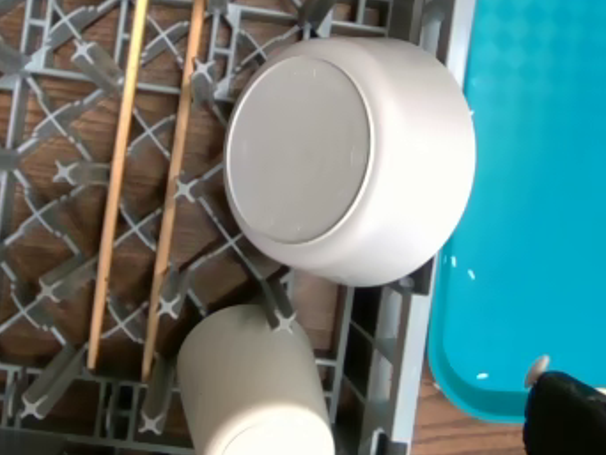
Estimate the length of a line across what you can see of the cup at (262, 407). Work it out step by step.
Real span: about 6.2 cm
Edge pixels: (188, 426), (323, 393)
Apparent span = sqrt((323 - 188)^2 + (426 - 393)^2) = 139 px
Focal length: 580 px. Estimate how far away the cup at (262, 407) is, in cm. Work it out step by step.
Distance = focal length * real span / apparent span = 580 * 6.2 / 139 = 25.9 cm
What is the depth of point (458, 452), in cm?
35.9
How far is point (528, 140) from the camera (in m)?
0.352
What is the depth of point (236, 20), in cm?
32.6
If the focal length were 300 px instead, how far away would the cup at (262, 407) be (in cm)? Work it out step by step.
Distance = focal length * real span / apparent span = 300 * 6.2 / 139 = 13.4 cm
